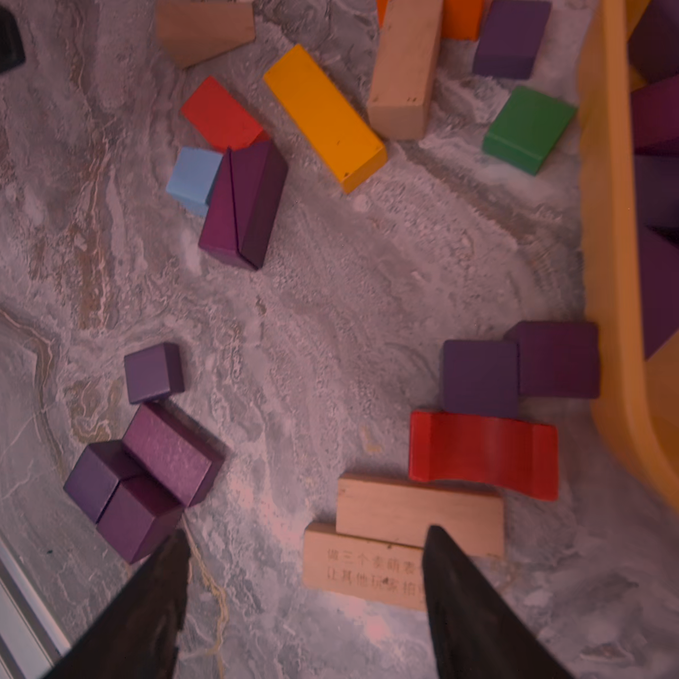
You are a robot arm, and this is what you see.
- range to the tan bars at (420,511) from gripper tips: 103 mm
